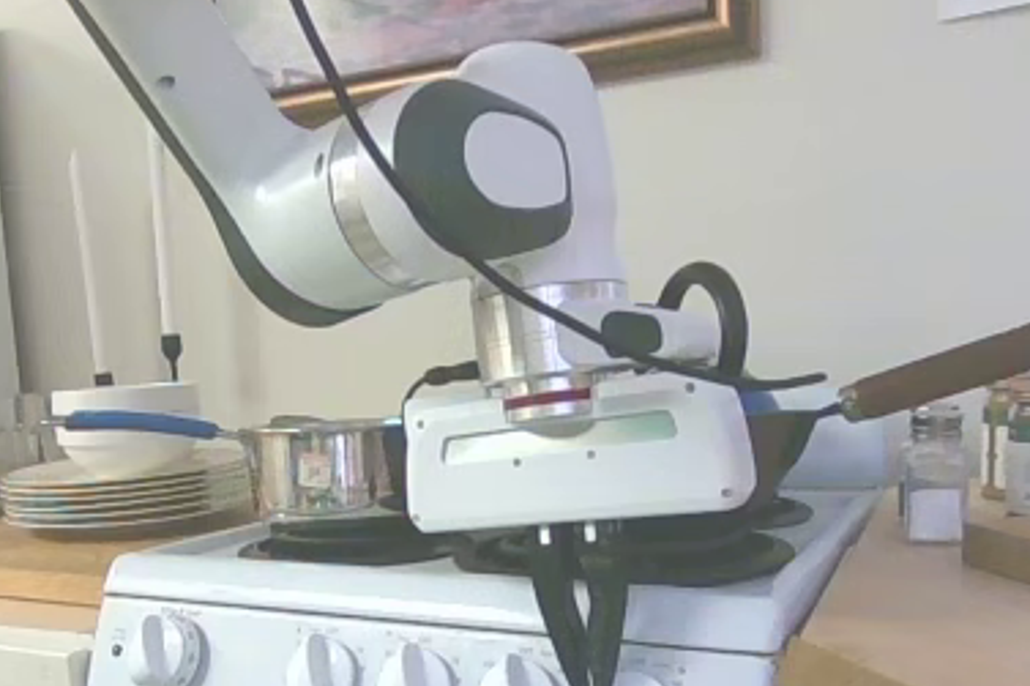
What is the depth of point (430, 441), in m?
0.63
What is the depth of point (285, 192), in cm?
53.7
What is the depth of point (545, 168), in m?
0.51
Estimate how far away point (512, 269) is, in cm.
55.4
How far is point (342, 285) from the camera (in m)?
0.54
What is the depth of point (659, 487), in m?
0.55
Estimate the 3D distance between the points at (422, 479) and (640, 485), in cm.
13.5
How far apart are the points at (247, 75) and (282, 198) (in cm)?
7.0
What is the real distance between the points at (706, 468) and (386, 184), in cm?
20.9
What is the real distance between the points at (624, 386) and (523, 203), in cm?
10.9
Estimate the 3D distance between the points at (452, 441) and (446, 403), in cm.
2.2
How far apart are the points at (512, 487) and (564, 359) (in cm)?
8.4
